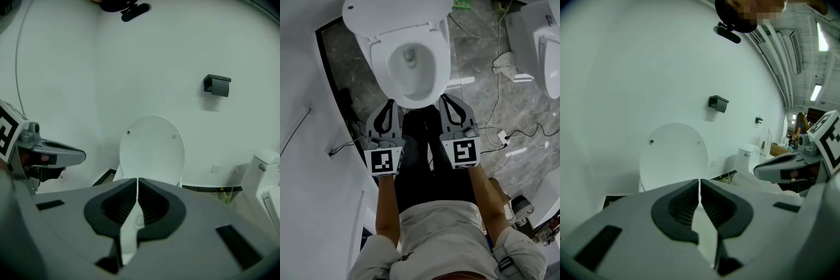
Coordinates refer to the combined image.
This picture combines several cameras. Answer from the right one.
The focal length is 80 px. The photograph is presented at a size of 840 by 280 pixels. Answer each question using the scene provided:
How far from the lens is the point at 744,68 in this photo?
2.910 feet

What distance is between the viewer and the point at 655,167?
348 mm

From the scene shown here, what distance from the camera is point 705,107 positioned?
76.3cm

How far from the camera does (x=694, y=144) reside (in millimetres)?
455

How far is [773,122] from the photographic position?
7.013 ft

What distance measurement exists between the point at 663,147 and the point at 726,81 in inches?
37.62

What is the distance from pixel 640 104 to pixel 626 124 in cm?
17.6

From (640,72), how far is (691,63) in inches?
16.58

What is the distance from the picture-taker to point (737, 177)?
106.0 cm

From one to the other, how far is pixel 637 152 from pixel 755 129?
1.894 m

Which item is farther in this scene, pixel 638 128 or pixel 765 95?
pixel 765 95

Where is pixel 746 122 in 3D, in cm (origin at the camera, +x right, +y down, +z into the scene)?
(75.4, -28.6, 121.0)

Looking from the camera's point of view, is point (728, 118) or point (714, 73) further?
point (728, 118)

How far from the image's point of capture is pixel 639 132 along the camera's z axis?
0.534 meters

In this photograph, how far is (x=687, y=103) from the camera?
0.663 m

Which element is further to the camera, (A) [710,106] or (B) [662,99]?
(A) [710,106]

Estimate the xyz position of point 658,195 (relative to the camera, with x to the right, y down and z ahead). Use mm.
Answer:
(-37, 51, 61)
